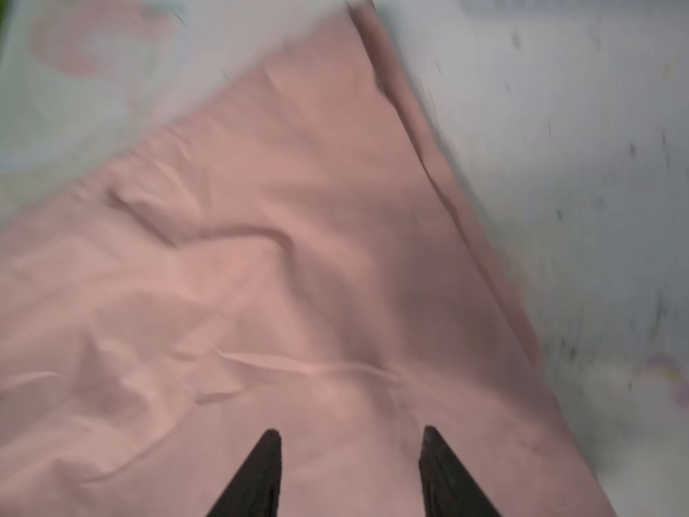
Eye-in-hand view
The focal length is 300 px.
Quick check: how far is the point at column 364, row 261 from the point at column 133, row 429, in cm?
19.0
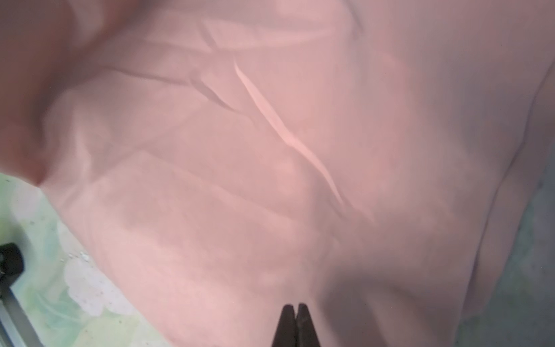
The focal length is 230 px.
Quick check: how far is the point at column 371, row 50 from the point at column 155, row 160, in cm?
15.0
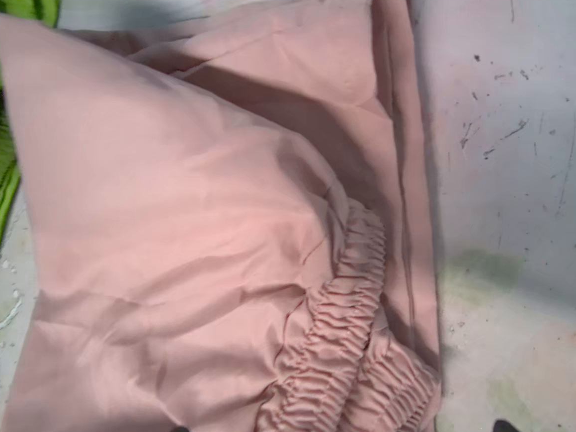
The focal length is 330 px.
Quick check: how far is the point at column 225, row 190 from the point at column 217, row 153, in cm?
1.7
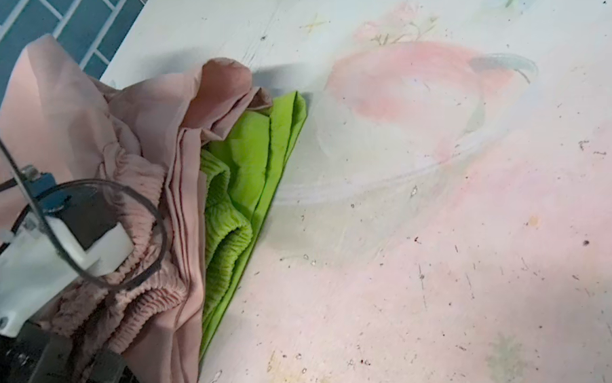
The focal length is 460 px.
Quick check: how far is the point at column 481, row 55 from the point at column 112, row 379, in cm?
31.3
